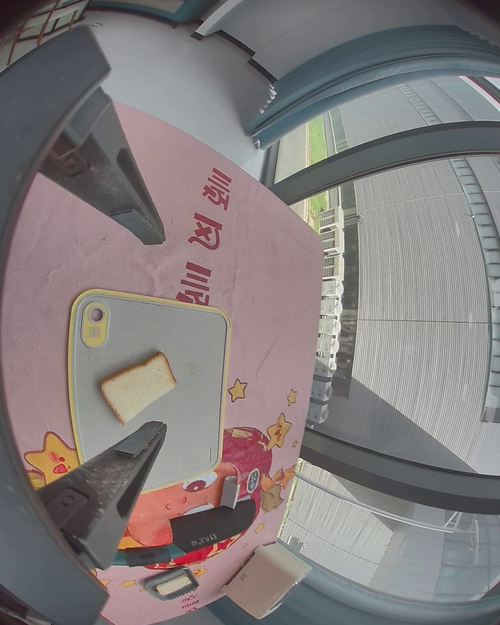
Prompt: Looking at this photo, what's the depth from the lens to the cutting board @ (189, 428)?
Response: 0.229m.

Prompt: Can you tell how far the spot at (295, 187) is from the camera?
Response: 1.115m.

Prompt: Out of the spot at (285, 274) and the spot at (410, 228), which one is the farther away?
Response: The spot at (410, 228).

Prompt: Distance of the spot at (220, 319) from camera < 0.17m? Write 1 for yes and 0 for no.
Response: 0

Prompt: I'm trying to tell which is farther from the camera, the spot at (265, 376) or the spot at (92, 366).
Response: The spot at (265, 376).

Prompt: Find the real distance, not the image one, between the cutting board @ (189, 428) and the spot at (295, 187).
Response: 1.373m.

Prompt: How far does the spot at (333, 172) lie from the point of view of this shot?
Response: 0.933m.

